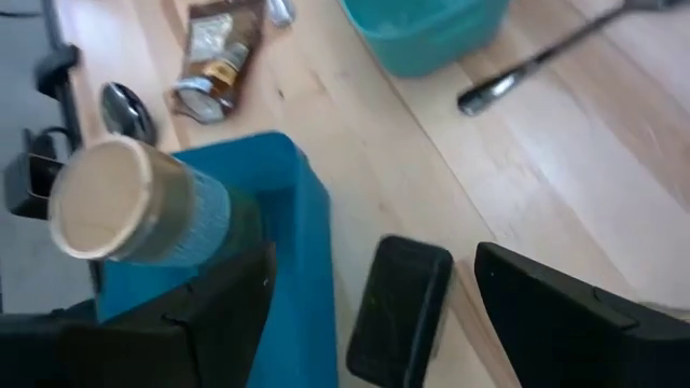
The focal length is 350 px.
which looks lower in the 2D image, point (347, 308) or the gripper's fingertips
point (347, 308)

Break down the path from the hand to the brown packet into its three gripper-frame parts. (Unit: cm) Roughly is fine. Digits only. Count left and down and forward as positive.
12, -9, 25

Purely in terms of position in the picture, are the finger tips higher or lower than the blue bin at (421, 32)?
lower

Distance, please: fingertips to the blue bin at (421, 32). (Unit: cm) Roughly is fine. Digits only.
14

